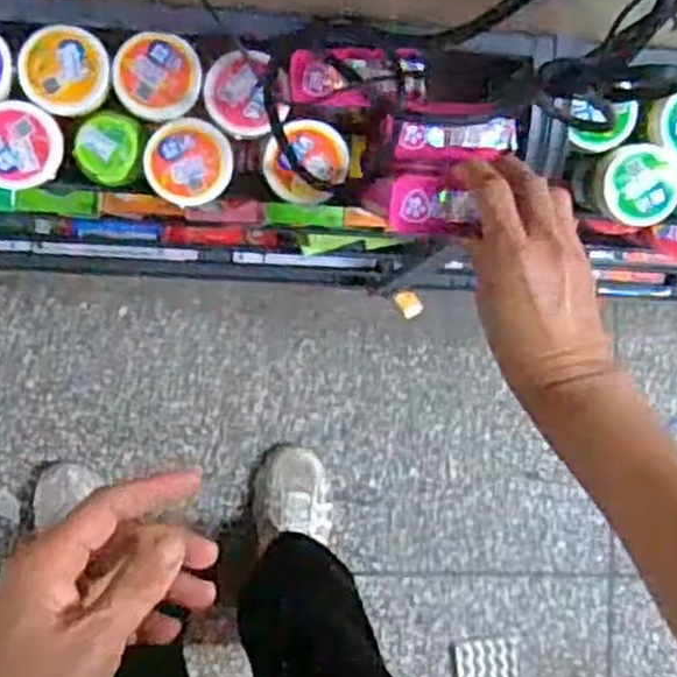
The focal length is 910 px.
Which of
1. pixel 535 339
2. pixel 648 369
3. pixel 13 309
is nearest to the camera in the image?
pixel 535 339

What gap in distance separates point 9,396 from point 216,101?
2.720 feet

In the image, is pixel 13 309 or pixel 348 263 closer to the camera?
pixel 348 263

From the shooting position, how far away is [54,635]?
369 mm

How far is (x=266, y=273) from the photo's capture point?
1017 mm

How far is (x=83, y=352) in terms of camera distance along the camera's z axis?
1.272 meters

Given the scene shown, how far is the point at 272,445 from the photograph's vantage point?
1.311m

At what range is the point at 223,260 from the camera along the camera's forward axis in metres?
1.007

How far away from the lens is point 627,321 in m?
1.376

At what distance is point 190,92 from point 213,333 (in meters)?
0.750

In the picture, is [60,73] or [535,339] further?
[60,73]

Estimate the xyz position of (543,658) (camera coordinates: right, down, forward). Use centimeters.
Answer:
(30.1, 46.6, 136.3)

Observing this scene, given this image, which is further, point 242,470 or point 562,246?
point 242,470

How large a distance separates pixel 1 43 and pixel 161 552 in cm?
33.1

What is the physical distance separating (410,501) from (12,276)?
0.643 m

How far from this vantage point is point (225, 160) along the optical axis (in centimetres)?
56.9

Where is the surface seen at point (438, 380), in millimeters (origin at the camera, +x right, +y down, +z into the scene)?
(147, 59, 1327)

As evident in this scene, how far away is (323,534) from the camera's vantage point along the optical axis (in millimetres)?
1271

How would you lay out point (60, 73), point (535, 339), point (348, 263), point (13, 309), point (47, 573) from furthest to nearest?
point (13, 309)
point (348, 263)
point (60, 73)
point (535, 339)
point (47, 573)

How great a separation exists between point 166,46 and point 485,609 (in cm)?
104.1

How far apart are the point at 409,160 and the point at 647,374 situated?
94.1 cm

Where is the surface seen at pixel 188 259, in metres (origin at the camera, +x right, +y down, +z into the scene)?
(-0.167, -0.089, 1.008)

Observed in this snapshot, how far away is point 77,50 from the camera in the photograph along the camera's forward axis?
0.545 m
